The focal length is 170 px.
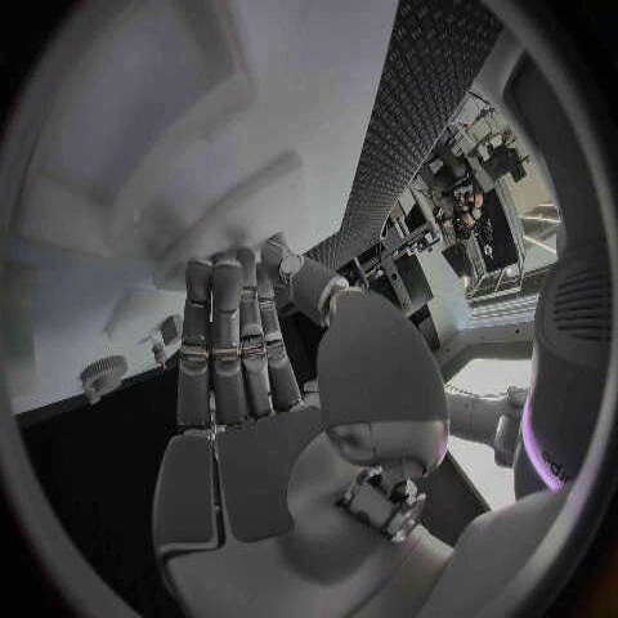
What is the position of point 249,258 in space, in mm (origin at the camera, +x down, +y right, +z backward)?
(-29, -40, -120)

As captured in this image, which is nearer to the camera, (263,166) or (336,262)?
(263,166)

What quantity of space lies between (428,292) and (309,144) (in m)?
1.36

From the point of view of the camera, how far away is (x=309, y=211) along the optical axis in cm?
14.7

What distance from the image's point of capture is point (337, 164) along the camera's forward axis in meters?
0.11

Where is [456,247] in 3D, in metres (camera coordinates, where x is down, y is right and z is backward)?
(-0.810, 2.534, -2.159)

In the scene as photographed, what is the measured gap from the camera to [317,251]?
10.97 inches

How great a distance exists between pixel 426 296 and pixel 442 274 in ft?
7.78

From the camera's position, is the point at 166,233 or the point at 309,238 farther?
the point at 309,238

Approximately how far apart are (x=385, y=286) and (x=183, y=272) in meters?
1.25

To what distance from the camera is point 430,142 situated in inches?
5.28

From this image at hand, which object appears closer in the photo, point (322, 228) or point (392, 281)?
point (322, 228)

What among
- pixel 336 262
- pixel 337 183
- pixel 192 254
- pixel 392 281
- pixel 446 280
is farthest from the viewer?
pixel 446 280

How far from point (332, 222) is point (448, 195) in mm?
2965

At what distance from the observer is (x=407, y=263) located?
44.10 inches

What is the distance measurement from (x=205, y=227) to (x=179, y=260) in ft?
0.09

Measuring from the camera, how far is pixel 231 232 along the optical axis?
0.339 ft

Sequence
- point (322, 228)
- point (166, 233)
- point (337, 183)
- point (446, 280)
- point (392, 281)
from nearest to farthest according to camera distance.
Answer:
point (166, 233)
point (337, 183)
point (322, 228)
point (392, 281)
point (446, 280)

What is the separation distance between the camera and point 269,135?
0.207 feet

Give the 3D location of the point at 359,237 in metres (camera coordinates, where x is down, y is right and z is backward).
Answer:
(-0.125, 0.122, -0.358)

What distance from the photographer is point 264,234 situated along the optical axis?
131 mm

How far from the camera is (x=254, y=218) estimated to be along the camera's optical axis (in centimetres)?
10.6

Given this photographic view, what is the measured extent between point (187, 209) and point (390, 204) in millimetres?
316
